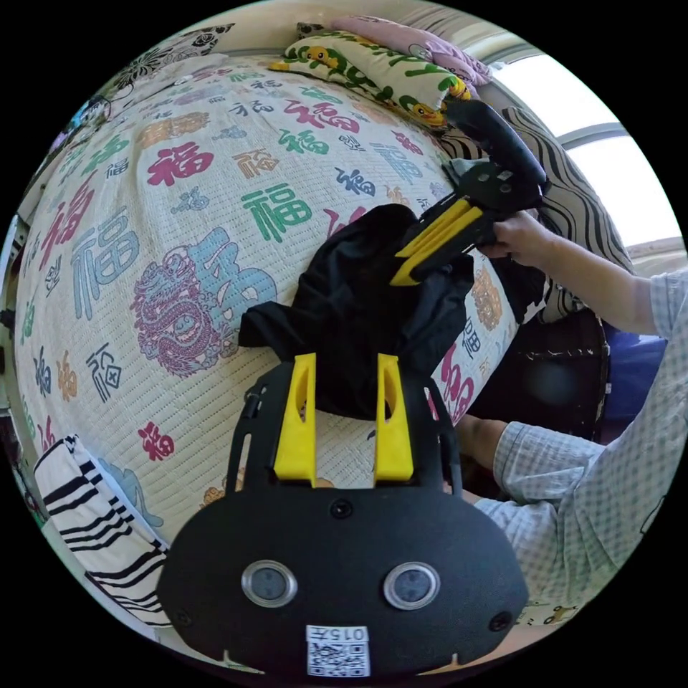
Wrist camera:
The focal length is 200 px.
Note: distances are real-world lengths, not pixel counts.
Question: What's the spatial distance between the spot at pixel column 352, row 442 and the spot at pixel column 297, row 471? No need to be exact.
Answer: 20 cm.

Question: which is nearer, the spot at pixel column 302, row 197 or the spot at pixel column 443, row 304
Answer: The spot at pixel column 302, row 197.

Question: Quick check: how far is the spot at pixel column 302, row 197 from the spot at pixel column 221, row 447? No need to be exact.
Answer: 34 cm.

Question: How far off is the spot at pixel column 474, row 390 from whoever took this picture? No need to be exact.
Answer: 36 cm.

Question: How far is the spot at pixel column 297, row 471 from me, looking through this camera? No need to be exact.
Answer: 6 cm.

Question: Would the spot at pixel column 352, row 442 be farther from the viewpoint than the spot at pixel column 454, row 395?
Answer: No.

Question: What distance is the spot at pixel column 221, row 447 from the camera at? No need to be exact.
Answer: 18 cm.

